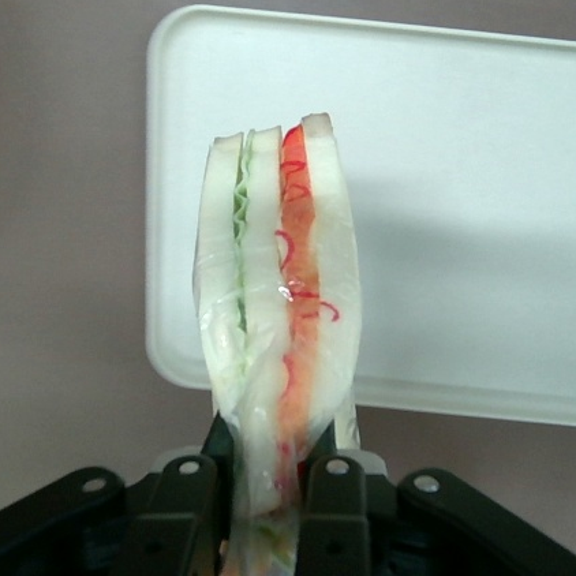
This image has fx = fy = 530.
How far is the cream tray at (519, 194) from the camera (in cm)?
37.6
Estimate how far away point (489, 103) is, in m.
0.343
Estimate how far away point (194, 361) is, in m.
0.401
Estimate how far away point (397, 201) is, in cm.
36.3
